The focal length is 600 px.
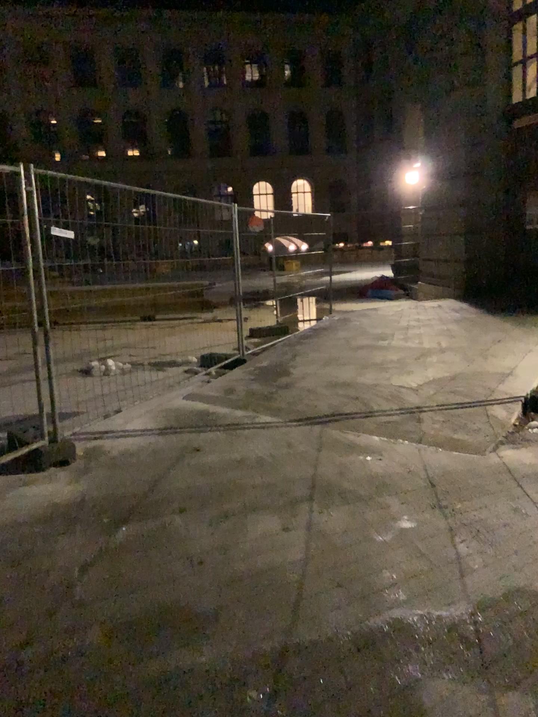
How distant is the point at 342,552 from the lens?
278cm

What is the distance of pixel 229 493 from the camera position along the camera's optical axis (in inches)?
138

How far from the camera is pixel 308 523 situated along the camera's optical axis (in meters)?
3.08

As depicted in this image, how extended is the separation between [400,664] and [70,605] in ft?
4.31

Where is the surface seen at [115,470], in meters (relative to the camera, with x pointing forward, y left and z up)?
(3.89, 1.00, -0.78)

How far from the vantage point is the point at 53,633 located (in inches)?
88.3

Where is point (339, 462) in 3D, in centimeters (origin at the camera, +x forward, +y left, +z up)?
(397, -47, -74)

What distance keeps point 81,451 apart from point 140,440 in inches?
17.3

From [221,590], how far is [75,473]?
5.65 ft

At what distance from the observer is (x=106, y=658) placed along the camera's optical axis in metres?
2.10

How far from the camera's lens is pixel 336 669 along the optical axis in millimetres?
2010

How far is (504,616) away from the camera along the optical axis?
2.28 meters

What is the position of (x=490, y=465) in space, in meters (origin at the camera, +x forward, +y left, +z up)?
(3.79, -1.41, -0.73)

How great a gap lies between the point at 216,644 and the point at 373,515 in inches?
49.3

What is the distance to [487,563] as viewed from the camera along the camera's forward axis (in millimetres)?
2660

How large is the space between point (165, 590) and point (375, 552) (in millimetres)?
971

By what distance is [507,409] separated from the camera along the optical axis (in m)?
4.88
